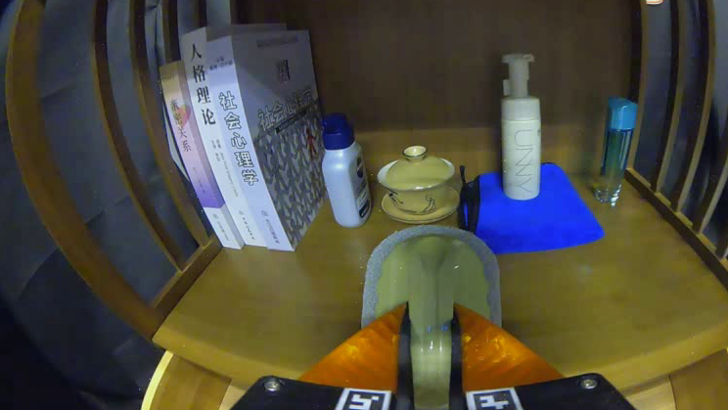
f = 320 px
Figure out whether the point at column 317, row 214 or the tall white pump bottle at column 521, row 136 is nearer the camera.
tall white pump bottle at column 521, row 136
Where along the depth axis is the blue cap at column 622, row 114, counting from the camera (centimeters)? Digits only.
23.7
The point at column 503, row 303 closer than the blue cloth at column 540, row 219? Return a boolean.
True
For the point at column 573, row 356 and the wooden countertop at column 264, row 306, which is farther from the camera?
wooden countertop at column 264, row 306
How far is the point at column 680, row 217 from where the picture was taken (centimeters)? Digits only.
21.5
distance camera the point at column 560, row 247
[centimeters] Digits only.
26.0
